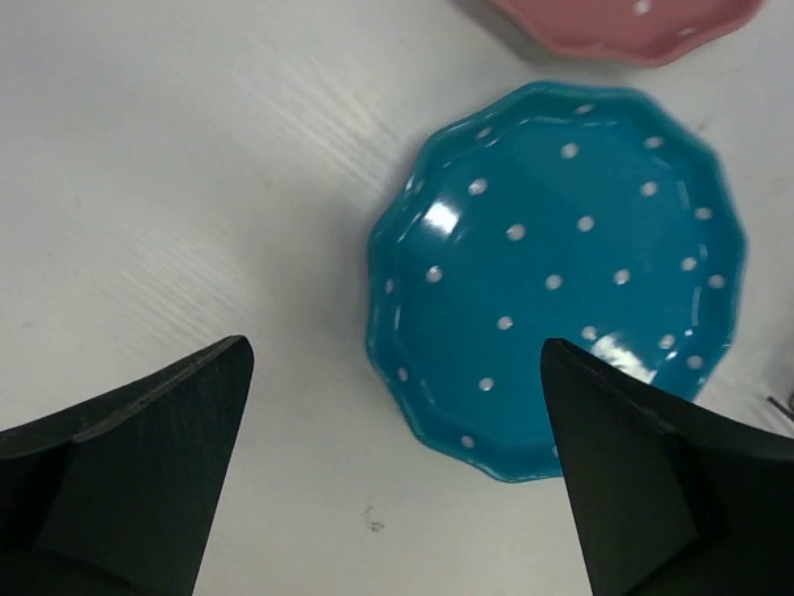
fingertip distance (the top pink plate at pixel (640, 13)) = 21 cm
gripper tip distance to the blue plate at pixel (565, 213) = 14 cm
